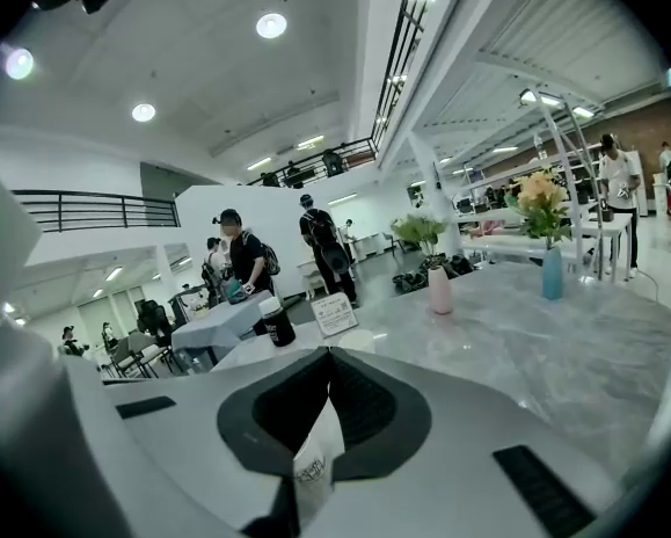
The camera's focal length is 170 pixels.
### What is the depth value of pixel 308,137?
479.3 centimetres

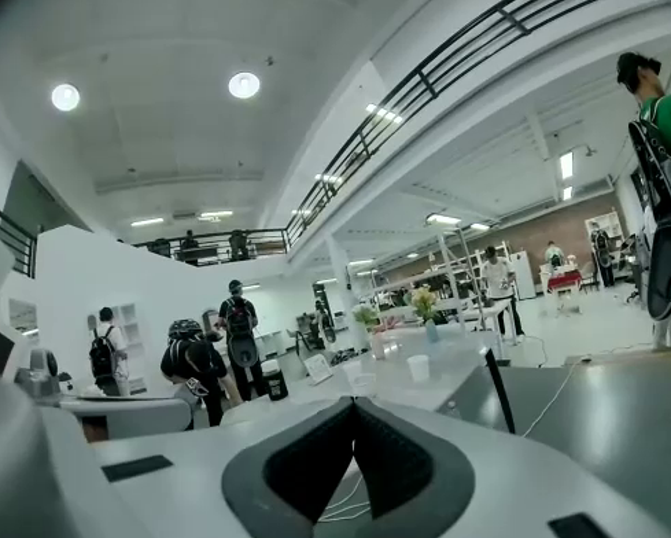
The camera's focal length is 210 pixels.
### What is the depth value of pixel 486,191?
351.5 centimetres

